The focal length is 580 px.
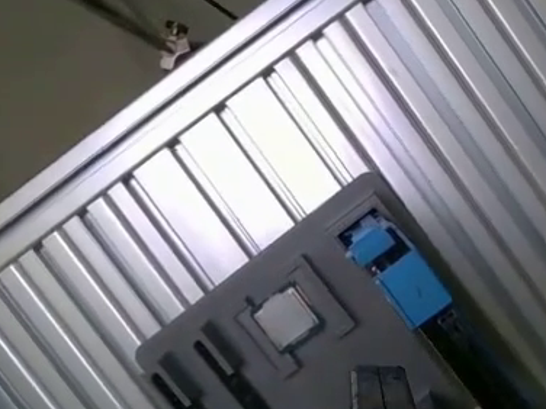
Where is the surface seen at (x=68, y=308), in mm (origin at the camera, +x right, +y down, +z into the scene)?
(-140, 72, 410)

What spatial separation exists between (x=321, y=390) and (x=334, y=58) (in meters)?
0.221

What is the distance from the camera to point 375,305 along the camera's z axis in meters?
0.371

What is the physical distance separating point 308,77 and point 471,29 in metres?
0.110

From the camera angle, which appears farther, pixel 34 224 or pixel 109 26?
pixel 109 26

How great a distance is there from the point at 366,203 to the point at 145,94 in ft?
0.532

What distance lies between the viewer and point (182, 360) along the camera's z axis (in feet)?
1.278

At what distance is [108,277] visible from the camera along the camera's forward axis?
0.405 m

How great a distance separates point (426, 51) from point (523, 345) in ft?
0.679

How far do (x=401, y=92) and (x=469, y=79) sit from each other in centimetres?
4.5

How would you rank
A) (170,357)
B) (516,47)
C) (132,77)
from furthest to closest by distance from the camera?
(132,77)
(170,357)
(516,47)

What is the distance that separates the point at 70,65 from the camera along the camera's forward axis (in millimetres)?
1214

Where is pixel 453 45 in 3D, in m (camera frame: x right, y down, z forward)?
(0.117, -0.103, 0.364)

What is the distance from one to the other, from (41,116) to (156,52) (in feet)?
0.889

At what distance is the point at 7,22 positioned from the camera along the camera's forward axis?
1.230 m

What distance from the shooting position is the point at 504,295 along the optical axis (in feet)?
1.208

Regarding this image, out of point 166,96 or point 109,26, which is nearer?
point 166,96

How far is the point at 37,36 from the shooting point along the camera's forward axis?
48.13 inches

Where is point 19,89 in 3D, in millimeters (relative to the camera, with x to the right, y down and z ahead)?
(-512, -234, 1234)

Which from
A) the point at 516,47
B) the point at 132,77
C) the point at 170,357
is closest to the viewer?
the point at 516,47

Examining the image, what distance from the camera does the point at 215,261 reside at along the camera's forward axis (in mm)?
394

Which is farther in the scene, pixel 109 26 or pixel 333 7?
pixel 109 26

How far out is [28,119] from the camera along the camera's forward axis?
123.2cm
